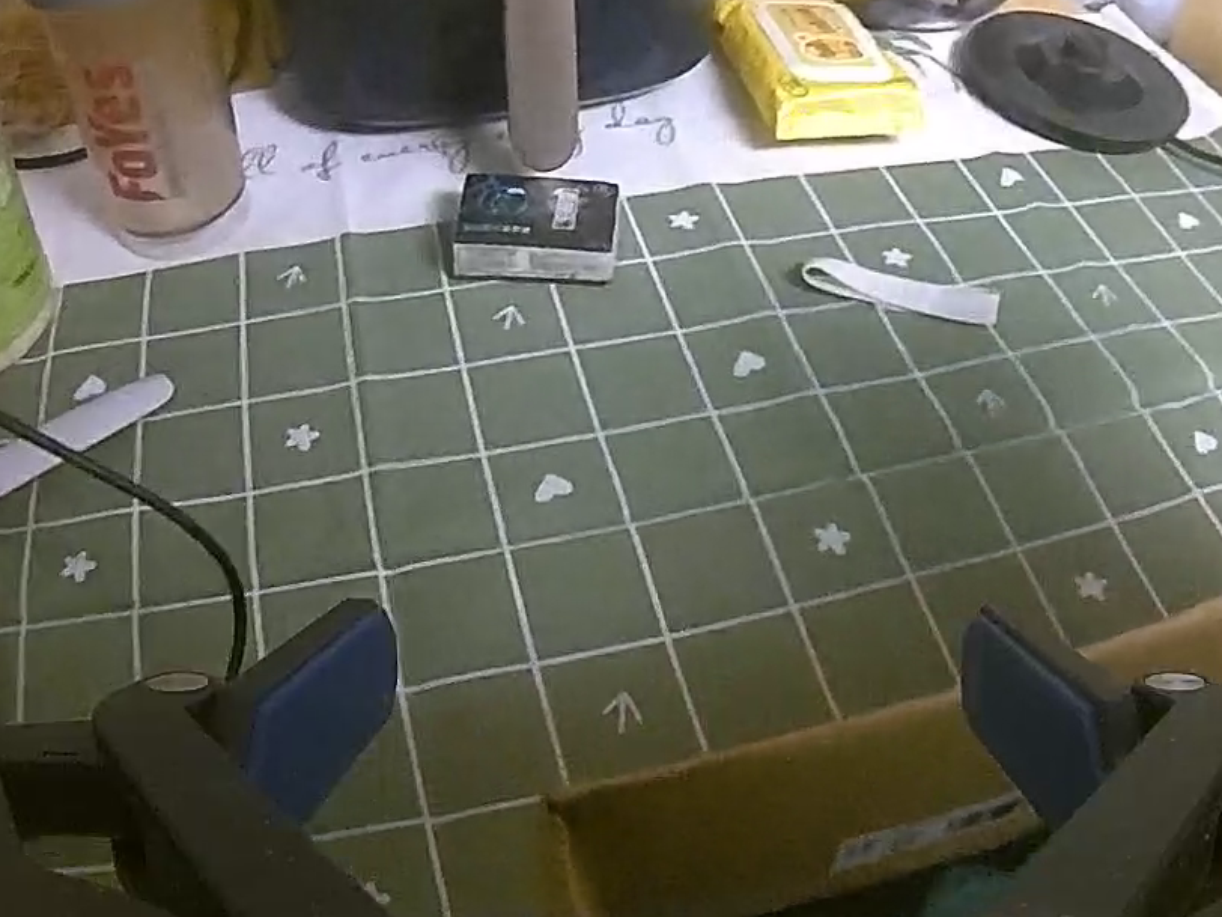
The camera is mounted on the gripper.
**If a spotlight crossed the photo starting at the left edge, would it light the white strip before or after lighting the centre?**
after

**If someone said the white strip is to the right of the small dark packet located at column 536, row 231 in this photo, would they be wrong?**
no

**With y pointing up, when moving the mouse from the small dark packet located at column 536, row 231 to the yellow wipes pack, is the vertical offset positive or negative?**
positive

**From the camera's view, does putting your hand on the left side of the shaker bottle located at column 134, row 54 and pushing move the shaker bottle located at column 134, row 54 toward the small dark packet located at column 536, row 231?**
yes

**When a scanner sweeps this picture from top to bottom, does it reach the white strip later than the yellow wipes pack?**
yes

**If the image's left-right axis were reversed, which side of the yellow wipes pack would the shaker bottle located at column 134, row 54 be on: right or left?**
right

